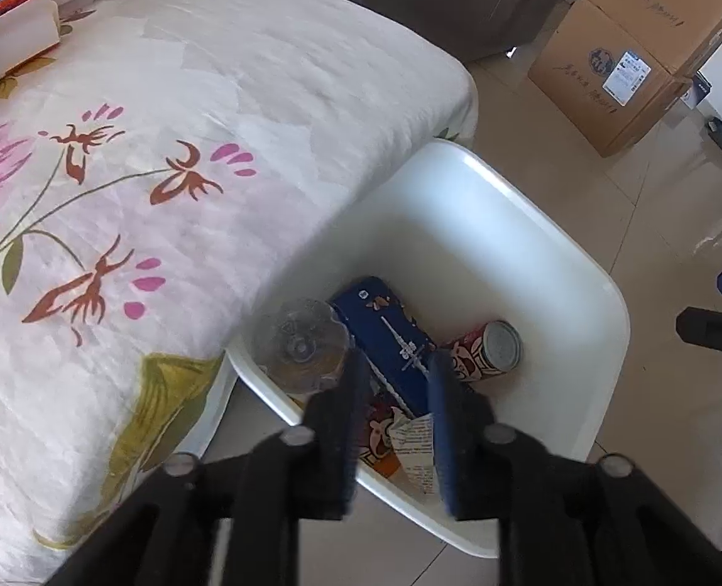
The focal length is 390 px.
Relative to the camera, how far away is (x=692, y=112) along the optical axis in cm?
139.0

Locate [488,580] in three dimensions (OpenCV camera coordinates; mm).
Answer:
(152, 378, 378)

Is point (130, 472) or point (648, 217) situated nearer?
point (130, 472)

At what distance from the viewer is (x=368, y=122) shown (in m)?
0.190

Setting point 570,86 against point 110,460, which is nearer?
point 110,460

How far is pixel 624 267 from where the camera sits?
65.7 centimetres

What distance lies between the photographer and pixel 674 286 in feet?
2.260

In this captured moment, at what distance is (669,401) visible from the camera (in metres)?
0.556

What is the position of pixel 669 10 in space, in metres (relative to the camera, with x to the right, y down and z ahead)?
(0.658, -0.608, 0.457)

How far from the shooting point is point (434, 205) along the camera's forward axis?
1.038 ft

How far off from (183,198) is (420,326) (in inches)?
13.88

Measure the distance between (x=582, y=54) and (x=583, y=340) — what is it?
832 mm

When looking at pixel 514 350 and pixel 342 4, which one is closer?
pixel 342 4

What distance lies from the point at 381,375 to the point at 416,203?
16.8 cm

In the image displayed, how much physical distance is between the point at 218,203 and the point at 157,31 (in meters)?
0.169

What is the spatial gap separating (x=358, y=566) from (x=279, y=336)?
12.48 inches

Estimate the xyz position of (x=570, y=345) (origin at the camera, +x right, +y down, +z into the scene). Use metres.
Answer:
(0.178, 0.048, 0.295)

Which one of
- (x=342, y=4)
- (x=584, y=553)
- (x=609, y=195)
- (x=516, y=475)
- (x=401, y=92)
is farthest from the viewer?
(x=609, y=195)

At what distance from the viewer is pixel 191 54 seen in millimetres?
189

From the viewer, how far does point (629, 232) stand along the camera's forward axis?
71.1 centimetres

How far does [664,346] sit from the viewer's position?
607 millimetres

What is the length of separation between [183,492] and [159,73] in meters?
0.216

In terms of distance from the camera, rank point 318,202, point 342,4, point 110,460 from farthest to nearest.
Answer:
1. point 342,4
2. point 318,202
3. point 110,460
